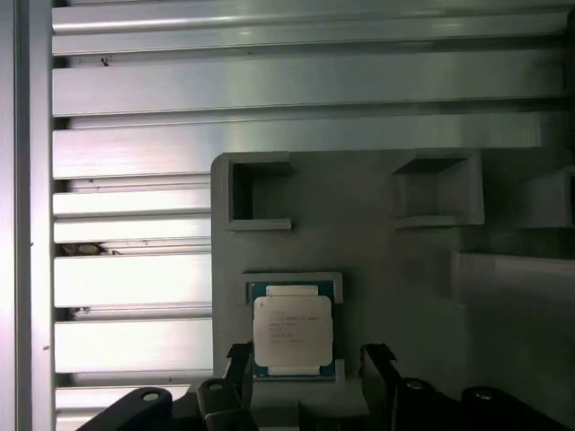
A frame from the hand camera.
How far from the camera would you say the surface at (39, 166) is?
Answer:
Around 22.1 cm
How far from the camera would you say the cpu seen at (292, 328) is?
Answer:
Around 19.4 cm
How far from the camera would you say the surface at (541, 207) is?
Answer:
Around 18.4 cm
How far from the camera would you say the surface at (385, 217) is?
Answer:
Around 20.9 cm
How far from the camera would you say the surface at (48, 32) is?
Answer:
Around 22.4 cm
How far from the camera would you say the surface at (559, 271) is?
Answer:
Around 12.5 cm
